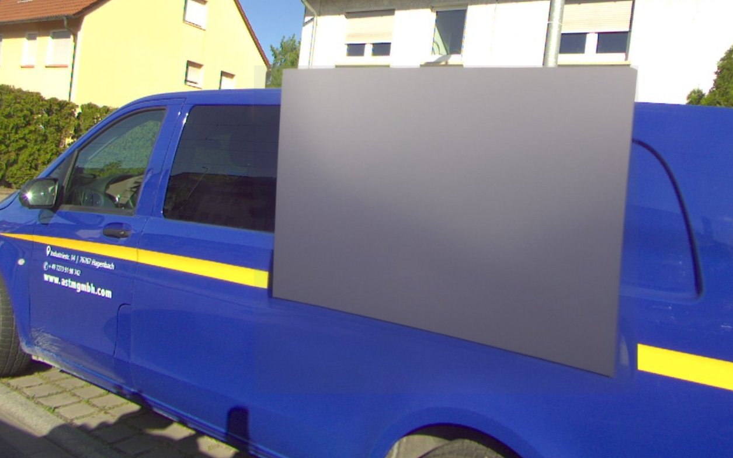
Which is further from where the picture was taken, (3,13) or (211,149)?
(3,13)

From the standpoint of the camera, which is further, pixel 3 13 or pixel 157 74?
pixel 3 13

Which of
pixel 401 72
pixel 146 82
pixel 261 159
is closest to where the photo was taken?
pixel 261 159

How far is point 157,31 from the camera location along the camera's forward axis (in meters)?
23.8

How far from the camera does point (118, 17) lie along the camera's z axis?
2253 cm

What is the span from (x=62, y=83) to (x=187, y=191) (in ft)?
75.0

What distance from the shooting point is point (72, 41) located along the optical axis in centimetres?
2221

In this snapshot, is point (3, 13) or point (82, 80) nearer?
point (82, 80)

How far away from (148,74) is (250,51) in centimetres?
556

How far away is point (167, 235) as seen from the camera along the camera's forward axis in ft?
9.27

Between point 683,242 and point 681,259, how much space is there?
5cm

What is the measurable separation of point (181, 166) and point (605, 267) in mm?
2104

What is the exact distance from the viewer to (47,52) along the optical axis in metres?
23.4

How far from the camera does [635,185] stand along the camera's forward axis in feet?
5.67

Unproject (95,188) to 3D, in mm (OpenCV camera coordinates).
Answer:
(-1546, -229, 3439)

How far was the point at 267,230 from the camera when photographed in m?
2.46

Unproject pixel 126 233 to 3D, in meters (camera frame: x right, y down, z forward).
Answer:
(-1.19, 0.02, 2.99)

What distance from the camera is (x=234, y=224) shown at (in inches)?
102

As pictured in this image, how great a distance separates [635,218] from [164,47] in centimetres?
2533

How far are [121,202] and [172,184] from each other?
591mm

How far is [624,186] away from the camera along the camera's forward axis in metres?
1.74

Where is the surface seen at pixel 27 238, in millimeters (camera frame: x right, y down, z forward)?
(-2007, 49, 3616)

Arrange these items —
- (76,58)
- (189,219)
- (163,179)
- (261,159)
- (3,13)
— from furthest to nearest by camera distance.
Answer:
(3,13) → (76,58) → (163,179) → (189,219) → (261,159)
